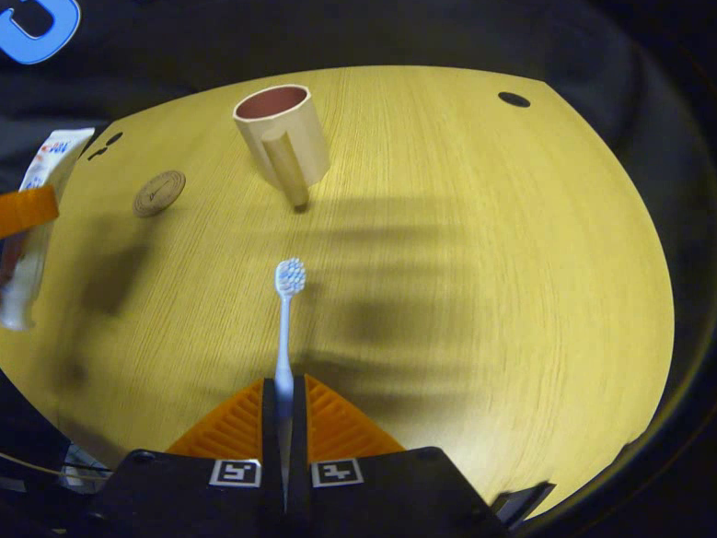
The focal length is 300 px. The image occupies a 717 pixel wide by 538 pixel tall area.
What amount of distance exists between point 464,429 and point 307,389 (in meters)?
0.127

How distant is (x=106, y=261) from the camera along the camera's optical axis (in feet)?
0.889

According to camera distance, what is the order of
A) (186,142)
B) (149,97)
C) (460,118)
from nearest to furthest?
(460,118), (186,142), (149,97)

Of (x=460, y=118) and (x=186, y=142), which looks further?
(x=186, y=142)

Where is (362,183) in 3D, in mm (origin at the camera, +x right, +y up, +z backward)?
(7, 95, -286)

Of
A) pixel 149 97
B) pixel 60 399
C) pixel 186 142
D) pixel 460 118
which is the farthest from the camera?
pixel 149 97

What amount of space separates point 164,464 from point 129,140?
27.04 inches

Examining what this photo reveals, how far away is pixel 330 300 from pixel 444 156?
215 mm

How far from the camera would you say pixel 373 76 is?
1.361 ft

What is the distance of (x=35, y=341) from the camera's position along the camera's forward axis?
214mm

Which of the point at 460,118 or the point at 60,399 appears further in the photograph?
the point at 460,118

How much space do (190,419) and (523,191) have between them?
0.385m

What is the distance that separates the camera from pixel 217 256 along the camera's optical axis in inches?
10.16

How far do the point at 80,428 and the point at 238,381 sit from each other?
0.221m

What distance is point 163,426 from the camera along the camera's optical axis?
177 millimetres

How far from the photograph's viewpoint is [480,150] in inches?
11.67

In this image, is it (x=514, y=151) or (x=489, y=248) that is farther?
(x=514, y=151)

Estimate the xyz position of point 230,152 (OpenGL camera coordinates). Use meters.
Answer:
(-0.165, 0.180, -0.344)

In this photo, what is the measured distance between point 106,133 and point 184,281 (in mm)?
700

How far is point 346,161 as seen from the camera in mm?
305

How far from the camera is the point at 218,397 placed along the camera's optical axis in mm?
192

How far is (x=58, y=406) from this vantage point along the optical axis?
0.171 metres

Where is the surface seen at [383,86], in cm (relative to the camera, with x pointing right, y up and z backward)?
(6.2, 32.6, -39.3)
